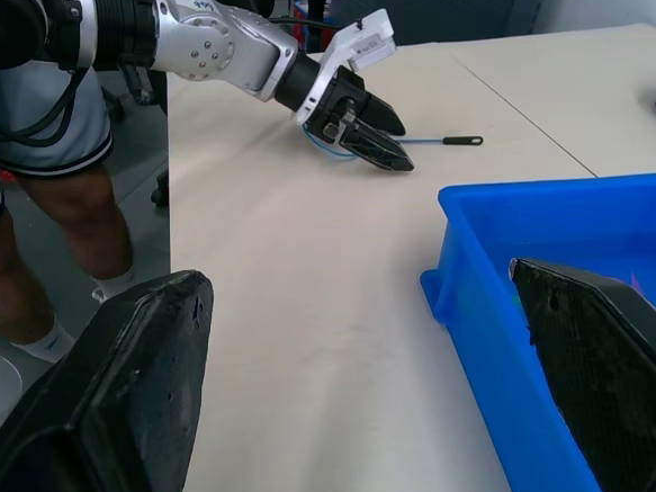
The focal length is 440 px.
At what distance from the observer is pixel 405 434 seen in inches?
9.55

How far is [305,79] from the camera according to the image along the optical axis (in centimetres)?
36.3

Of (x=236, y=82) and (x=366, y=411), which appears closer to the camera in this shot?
(x=366, y=411)

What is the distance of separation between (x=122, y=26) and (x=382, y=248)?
0.238 metres

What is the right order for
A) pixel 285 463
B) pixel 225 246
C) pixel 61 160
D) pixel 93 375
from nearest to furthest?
pixel 93 375
pixel 285 463
pixel 225 246
pixel 61 160

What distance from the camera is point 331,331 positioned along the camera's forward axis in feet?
0.952

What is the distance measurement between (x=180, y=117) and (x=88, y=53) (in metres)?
0.184

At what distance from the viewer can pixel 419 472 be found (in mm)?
228

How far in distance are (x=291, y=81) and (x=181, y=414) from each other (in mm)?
332

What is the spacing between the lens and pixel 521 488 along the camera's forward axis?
0.683ft

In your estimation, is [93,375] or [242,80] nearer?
[93,375]

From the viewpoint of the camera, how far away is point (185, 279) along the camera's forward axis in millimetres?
88

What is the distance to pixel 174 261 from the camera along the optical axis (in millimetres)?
328

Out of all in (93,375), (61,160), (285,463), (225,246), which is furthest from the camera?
(61,160)

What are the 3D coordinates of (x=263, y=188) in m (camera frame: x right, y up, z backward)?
(-0.057, 0.051, -0.391)

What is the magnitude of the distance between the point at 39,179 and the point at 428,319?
2.228 ft

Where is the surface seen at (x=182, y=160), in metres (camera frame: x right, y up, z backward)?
(-0.138, 0.081, -0.418)

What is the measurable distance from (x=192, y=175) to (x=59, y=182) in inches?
17.72

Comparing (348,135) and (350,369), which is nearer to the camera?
(350,369)

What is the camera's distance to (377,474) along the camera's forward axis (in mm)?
228

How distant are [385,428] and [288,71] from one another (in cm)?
28.0

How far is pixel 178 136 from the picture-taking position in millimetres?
446

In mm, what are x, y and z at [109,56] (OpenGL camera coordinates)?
(-151, 131, -303)
